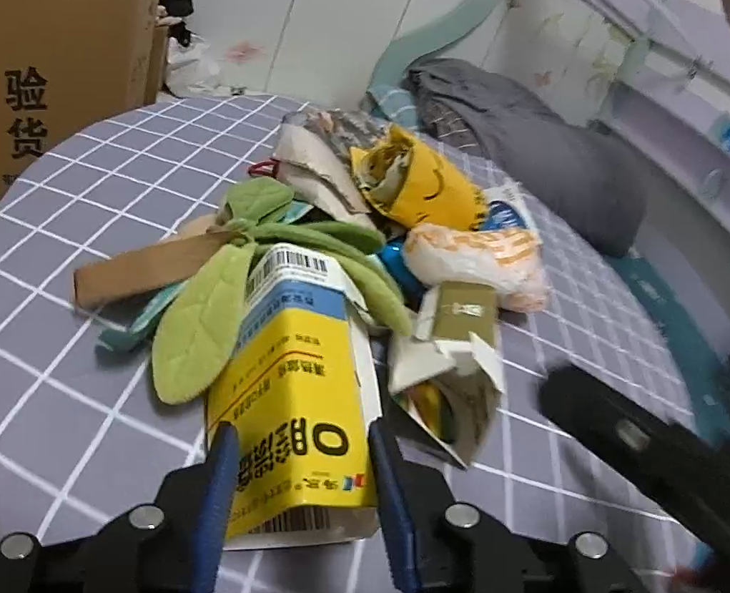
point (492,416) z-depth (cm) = 16.0
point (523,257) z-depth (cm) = 25.8
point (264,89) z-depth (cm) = 148.2
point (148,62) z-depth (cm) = 91.9
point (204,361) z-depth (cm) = 14.5
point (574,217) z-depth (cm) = 128.9
